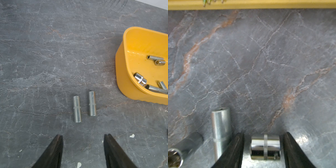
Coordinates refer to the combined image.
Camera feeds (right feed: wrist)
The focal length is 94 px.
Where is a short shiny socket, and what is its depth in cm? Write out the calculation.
Pixel: (265, 146)
Opposite edges: (250, 146), (280, 146)
Span in the image = 280 − 250 = 30 px
Actual span ≈ 2.7 cm
Distance = focal length × actual span / span in the image = 94 × 2.7 / 30 = 8.5 cm
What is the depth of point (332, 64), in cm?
9.6
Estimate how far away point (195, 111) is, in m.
0.10
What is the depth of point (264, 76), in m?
0.10
